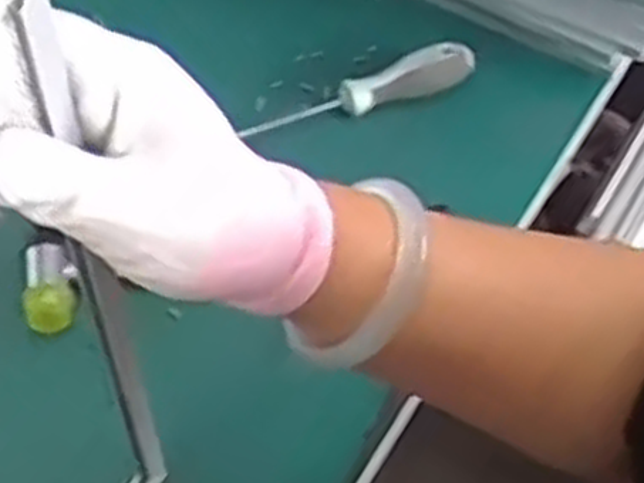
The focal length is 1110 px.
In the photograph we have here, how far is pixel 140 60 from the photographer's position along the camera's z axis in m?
0.342

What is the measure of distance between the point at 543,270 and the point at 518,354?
3.4 cm

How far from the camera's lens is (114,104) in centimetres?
33.3

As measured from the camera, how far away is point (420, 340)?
423 mm

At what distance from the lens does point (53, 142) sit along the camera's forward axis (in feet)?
1.070

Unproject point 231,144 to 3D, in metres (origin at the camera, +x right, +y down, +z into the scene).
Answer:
(-0.031, -0.033, 0.372)

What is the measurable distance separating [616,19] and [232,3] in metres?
0.295

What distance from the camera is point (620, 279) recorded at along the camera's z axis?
442mm

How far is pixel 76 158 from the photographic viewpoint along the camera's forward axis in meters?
0.329

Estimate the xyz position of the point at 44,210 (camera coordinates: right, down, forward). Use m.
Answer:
(-0.080, -0.009, 0.317)

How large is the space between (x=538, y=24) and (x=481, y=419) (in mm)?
354

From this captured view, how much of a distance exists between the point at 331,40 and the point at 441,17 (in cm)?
10.5

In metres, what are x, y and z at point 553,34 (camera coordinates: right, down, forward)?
(0.150, -0.134, 0.718)

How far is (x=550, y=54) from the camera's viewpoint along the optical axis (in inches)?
28.84

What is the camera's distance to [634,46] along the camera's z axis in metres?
0.694

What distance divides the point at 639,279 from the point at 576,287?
0.103ft

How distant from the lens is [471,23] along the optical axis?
753mm
